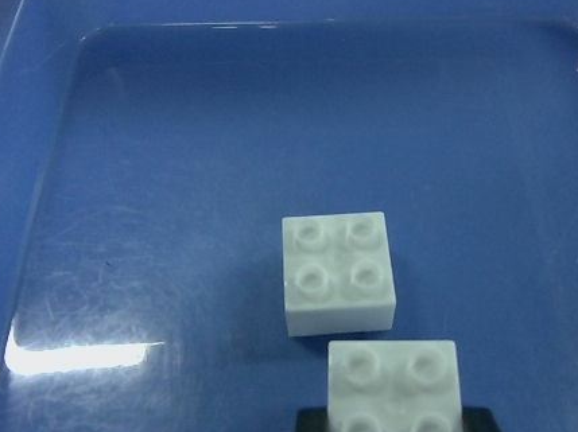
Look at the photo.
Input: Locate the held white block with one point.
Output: column 394, row 412
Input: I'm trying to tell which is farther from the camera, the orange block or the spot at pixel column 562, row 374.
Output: I can't find the orange block in this picture.
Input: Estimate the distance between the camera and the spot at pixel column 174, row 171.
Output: approximately 0.233 m
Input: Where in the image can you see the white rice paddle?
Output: No white rice paddle in view, so I can't say.
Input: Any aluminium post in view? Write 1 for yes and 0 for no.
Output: 0
